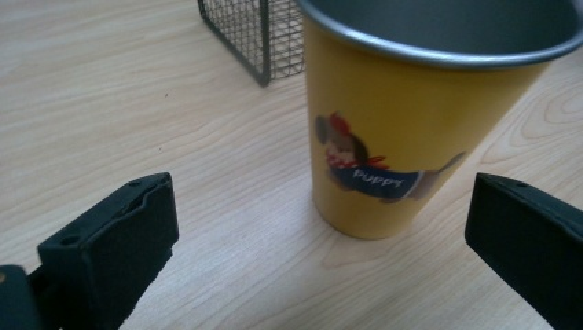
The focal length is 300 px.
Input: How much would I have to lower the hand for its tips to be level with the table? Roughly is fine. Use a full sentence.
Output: The fingertips are 56 mm off the table.
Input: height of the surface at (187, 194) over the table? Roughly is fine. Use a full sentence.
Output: Measured up from the table, the surface at (187, 194) is at 0 mm.
